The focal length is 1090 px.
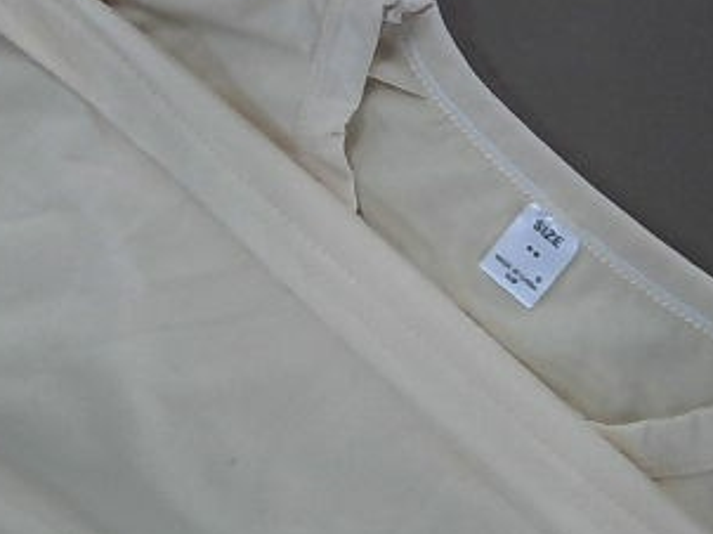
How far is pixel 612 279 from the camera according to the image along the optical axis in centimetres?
31.5

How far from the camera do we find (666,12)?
0.970 ft

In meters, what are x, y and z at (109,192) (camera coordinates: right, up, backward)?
(-0.079, 0.025, -0.368)

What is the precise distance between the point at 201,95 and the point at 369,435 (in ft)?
0.39

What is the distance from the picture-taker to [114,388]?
37.8 cm

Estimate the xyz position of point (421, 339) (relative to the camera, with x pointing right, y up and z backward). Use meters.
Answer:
(0.020, -0.022, -0.333)

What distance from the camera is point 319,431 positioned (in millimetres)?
352

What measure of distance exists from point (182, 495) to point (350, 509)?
6.0 centimetres

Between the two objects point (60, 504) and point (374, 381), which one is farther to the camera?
point (60, 504)

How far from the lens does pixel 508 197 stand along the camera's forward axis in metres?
0.32

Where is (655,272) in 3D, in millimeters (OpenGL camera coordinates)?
(86, -2, -309)

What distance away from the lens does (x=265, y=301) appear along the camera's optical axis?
13.94 inches

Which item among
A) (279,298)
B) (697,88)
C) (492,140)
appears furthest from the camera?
(279,298)

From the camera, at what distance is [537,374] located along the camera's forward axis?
33.0 cm

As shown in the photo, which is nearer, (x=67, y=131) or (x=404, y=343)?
(x=404, y=343)

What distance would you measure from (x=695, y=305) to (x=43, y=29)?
223mm

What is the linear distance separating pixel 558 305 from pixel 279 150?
0.324 feet

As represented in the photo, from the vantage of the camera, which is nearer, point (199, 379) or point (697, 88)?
point (697, 88)

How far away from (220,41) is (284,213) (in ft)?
0.19

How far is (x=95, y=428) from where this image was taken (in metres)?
0.38

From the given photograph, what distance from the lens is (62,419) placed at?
38.9 centimetres

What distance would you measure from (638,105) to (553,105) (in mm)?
25

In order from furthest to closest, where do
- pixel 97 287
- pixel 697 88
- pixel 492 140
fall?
pixel 97 287
pixel 492 140
pixel 697 88
